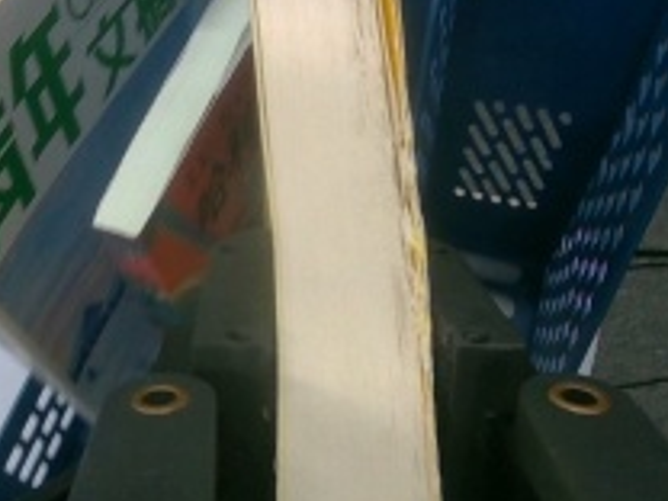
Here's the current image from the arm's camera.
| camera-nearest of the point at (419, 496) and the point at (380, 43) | the point at (419, 496) |
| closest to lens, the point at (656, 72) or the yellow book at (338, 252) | the yellow book at (338, 252) |
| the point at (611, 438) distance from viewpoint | 0.068 m |
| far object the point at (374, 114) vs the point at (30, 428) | the point at (30, 428) |
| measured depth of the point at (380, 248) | 0.086 m |
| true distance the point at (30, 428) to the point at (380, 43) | 0.336 m |
